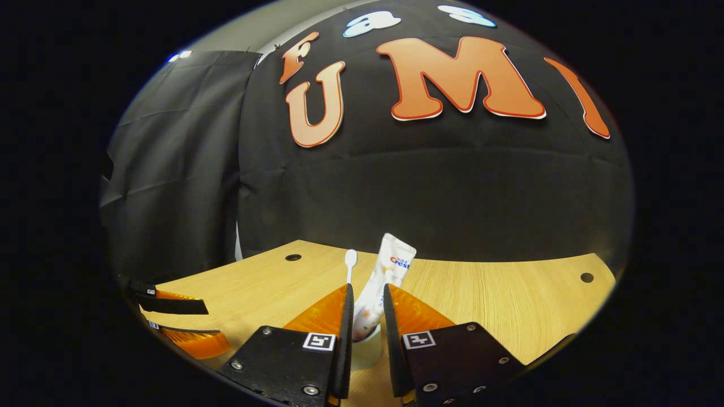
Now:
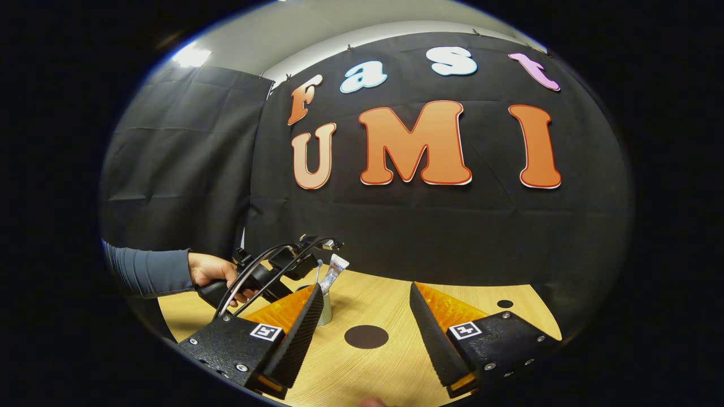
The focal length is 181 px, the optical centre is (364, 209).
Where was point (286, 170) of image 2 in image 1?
[281, 133]
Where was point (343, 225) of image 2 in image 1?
[371, 186]
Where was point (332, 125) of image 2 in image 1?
[340, 63]
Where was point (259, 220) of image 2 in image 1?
[254, 201]
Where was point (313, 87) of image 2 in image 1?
[308, 43]
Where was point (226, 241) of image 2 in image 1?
[215, 233]
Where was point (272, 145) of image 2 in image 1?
[262, 109]
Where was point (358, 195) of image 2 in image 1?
[390, 141]
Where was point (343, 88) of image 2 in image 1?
[346, 34]
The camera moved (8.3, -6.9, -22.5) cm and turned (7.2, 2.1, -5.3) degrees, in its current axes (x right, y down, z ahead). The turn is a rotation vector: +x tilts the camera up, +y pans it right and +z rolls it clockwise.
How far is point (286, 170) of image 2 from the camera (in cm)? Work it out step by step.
In image 1: (281, 133)
Lens distortion: too large to triangulate
Depth: about 84.0 cm
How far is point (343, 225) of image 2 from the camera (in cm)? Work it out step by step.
In image 1: (371, 186)
Lens distortion: small
Without the rotation = (371, 186) rotated by (-7.2, -2.1, 5.3) degrees = (365, 209)
Disparity in x = 365 - 343 = 22 px
Pixels from centre = 365 - 364 = 1 px
Depth = (focal length * move right - pixels from centre * move ahead) / disparity = (181 * 8.3 - 1 * (-22.5)) / 22 = (1502.3 - (-22.5)) / 22 = 1524.8 / 22 = 69.3 cm
